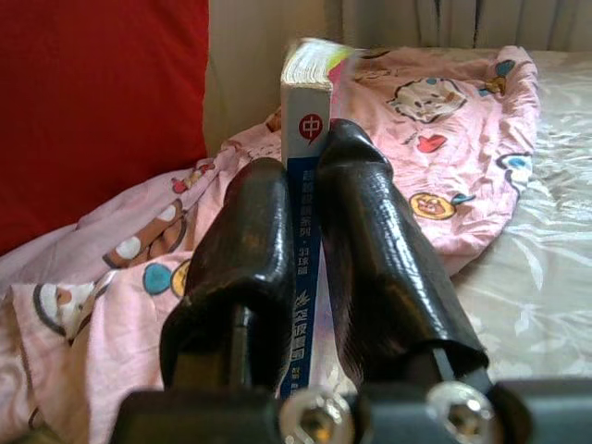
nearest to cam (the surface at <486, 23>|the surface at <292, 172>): the surface at <292, 172>
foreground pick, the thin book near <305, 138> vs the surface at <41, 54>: the thin book near <305, 138>
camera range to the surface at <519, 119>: 79.0 cm
